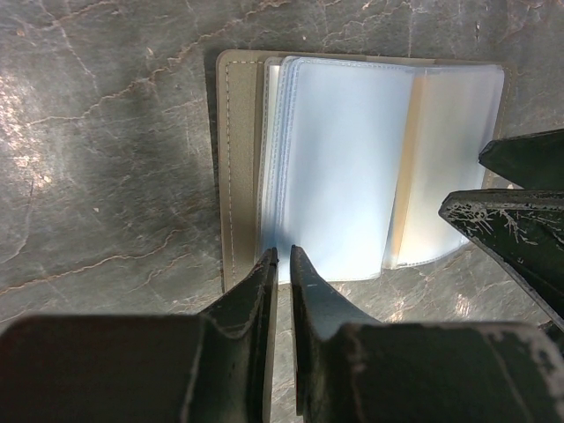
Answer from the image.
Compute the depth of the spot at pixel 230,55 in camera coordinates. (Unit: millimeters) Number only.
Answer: 117
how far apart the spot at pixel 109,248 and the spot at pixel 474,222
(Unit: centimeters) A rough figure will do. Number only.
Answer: 14
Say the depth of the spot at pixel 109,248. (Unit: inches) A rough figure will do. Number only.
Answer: 5
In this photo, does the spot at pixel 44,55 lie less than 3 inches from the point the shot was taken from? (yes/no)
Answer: no
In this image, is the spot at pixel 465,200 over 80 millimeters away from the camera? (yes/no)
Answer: yes
